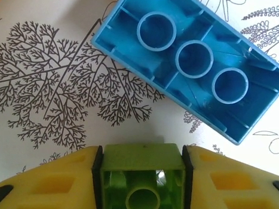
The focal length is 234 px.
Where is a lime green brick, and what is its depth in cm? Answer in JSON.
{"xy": [141, 180], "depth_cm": 8.6}
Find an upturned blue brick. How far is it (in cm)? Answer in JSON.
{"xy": [192, 58], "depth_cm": 8.9}
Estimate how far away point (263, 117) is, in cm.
10.7
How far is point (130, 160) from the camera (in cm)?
8.7
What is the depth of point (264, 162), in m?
0.111
